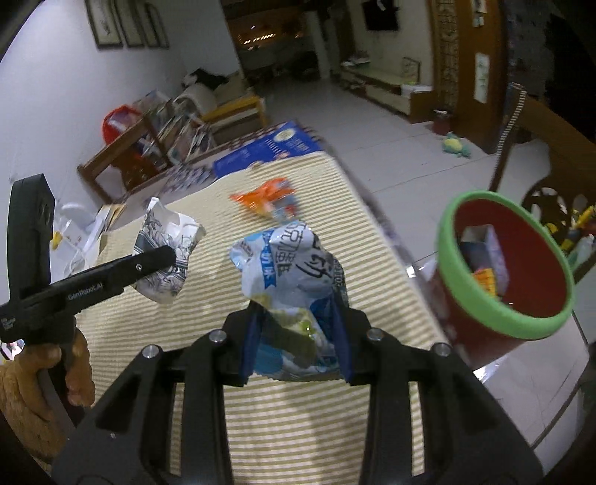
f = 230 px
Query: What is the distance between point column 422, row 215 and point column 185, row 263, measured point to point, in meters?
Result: I'd say 1.40 meters.
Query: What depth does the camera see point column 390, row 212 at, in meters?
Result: About 1.34 meters.
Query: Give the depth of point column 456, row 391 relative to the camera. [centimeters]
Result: Around 5 centimeters.
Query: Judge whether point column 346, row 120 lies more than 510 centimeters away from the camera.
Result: no
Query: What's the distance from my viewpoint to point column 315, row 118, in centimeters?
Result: Its depth is about 255 centimeters.
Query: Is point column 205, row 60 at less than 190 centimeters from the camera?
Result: no
